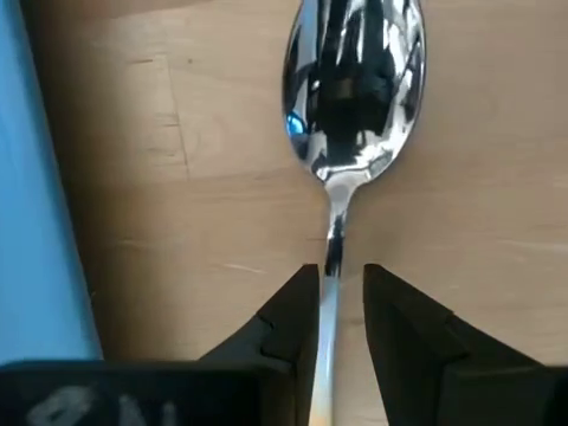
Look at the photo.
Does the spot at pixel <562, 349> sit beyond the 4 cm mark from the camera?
yes
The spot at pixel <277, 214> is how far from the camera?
around 10.5 cm
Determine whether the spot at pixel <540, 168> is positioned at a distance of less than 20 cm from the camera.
yes
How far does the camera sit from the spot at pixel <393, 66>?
around 8.6 cm
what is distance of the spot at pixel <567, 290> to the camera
around 9.3 cm
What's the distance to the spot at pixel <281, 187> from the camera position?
around 10.4 cm
